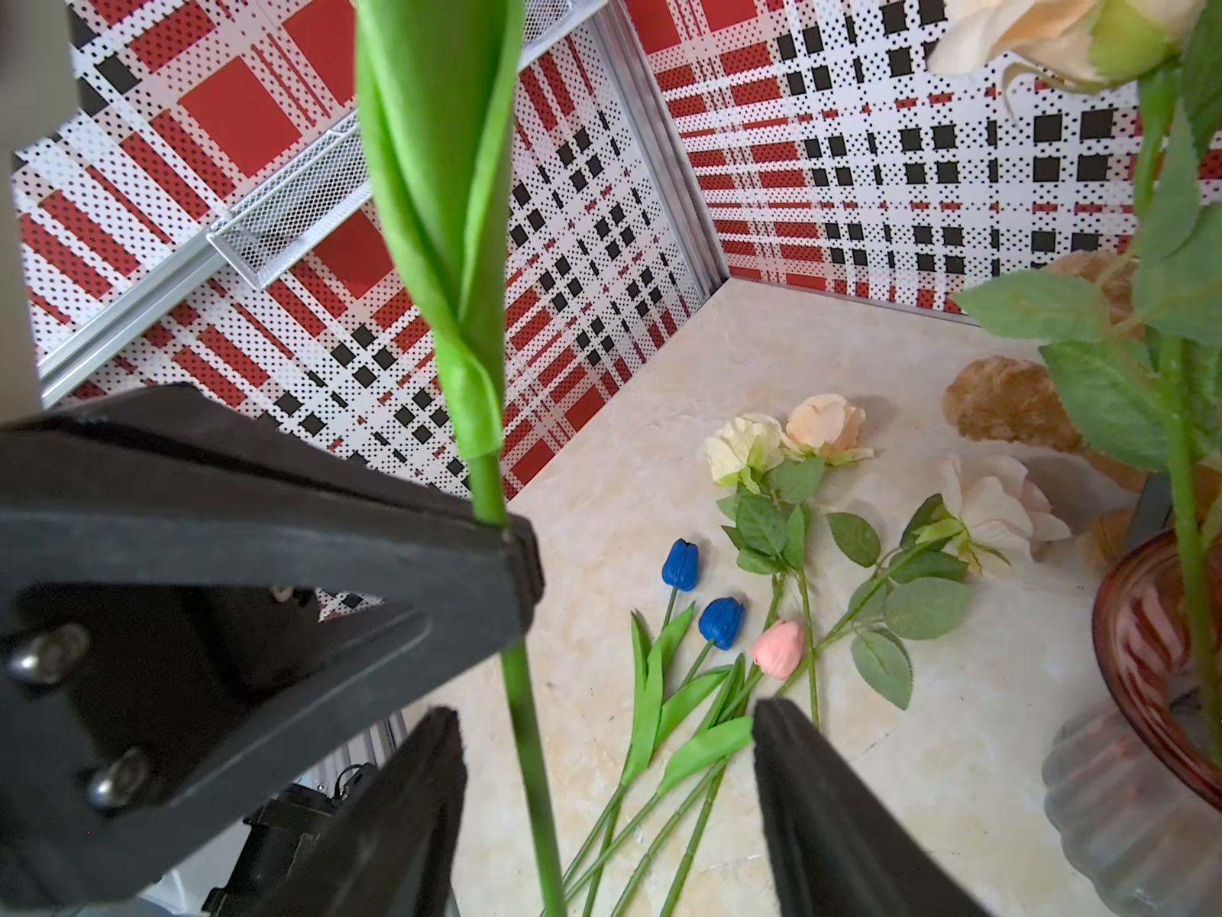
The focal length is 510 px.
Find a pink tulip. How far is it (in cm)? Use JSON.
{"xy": [779, 644], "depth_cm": 40.6}
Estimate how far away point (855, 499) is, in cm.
48.4
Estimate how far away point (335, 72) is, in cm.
51.1
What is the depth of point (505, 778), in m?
0.482
